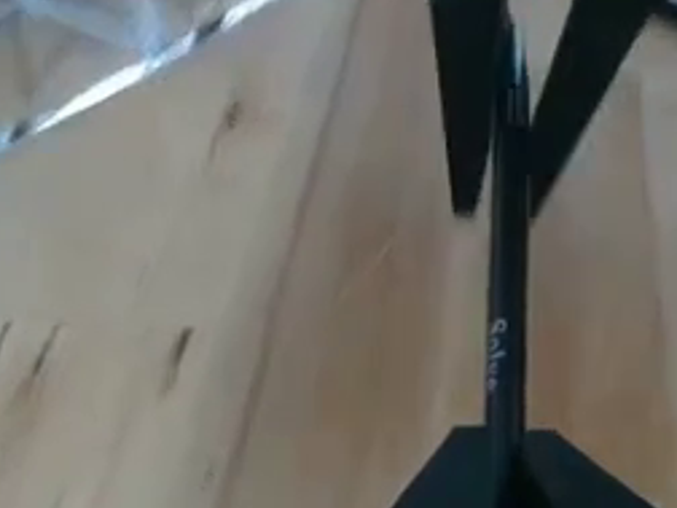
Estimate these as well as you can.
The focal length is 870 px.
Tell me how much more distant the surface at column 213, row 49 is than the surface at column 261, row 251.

The surface at column 213, row 49 is farther by 6.0cm.

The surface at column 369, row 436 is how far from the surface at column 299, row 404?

My estimate is 1.5cm.

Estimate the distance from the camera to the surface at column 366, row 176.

20.7cm, roughly.

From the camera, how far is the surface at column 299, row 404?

I'd estimate 16.2cm.

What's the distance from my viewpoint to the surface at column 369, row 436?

15.5cm, roughly.

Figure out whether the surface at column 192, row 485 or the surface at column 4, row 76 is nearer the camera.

The surface at column 192, row 485 is the nearer one.

